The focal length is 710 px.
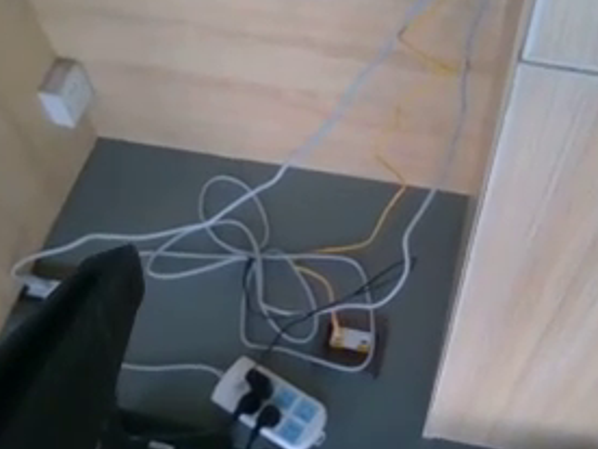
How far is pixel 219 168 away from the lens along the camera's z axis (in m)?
1.28

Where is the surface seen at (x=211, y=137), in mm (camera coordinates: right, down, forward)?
(-140, -144, 1264)

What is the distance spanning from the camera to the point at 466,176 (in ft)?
3.88

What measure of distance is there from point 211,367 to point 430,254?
1.288 ft

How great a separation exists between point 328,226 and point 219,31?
0.35 meters

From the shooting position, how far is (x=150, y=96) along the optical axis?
48.16 inches

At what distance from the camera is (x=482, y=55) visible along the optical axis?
97.8 centimetres

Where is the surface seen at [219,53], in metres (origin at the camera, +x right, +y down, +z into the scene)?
(-0.108, -0.248, 1.104)

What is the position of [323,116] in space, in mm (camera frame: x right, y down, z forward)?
(46, -168, 1151)

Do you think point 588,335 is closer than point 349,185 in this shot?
Yes

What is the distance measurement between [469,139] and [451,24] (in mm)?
218

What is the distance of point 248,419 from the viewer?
3.384ft

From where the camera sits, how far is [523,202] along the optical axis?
516 mm

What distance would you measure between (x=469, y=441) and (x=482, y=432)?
0.05 m

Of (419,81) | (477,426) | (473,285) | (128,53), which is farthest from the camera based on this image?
(128,53)

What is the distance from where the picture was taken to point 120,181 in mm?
1285

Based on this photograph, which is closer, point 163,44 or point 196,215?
point 163,44

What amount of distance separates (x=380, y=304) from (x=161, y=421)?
1.231ft

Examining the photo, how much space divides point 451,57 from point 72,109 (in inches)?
23.79

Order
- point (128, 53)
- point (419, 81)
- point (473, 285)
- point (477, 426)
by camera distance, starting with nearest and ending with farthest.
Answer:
point (473, 285) → point (477, 426) → point (419, 81) → point (128, 53)

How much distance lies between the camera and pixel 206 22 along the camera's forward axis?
1065mm

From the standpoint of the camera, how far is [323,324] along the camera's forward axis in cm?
112.3

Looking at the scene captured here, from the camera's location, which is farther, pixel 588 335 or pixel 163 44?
pixel 163 44
